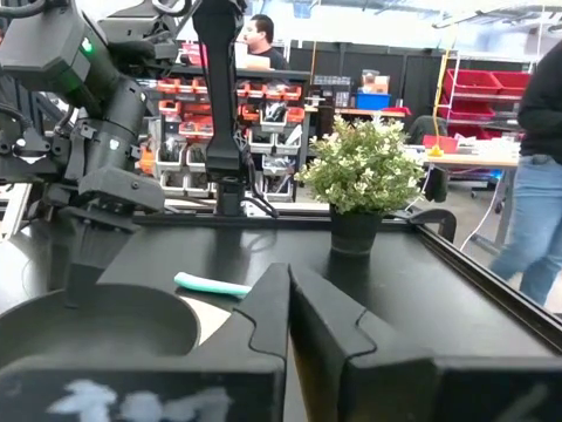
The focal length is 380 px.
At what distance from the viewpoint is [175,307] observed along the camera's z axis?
31.6 centimetres

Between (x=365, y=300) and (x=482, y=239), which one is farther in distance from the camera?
(x=482, y=239)

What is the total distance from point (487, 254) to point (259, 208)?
8.610 ft

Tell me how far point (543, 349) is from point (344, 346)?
46.7 cm

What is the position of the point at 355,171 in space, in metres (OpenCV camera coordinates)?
(0.100, -0.054, 0.532)

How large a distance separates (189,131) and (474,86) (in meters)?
2.769

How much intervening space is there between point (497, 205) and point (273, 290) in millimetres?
3714

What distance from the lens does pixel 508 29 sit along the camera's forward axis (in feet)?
14.790

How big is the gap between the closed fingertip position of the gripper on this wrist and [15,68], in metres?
0.266

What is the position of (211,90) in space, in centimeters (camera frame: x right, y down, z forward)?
(-11.8, -20.1, 62.7)

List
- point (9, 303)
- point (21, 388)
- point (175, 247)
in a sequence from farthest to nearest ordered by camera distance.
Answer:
point (175, 247) > point (9, 303) > point (21, 388)

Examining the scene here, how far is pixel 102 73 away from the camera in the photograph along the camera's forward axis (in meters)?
0.294

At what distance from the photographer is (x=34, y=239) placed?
56.6 cm

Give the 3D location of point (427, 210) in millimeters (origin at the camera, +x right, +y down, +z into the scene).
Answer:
(277, -1, 745)

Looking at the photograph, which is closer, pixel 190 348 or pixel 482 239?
pixel 190 348

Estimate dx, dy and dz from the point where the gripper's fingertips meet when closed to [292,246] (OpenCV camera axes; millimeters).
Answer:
(15, 40, 522)

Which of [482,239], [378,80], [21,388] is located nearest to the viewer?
[21,388]

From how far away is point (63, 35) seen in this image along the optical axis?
0.837ft

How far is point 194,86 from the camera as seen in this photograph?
2282mm

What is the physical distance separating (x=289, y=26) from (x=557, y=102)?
305.4cm

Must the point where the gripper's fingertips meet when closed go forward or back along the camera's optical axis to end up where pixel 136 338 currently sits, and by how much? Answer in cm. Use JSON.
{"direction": "forward", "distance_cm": 20.9}

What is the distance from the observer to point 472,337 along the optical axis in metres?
0.434

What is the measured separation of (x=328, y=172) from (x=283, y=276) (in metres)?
0.466

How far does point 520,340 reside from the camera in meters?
0.435

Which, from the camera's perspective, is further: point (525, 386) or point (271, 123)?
point (271, 123)

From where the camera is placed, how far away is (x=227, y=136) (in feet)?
2.182

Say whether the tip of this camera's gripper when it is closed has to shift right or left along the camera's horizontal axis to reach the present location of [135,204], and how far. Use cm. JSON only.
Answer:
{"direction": "left", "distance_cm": 10.8}
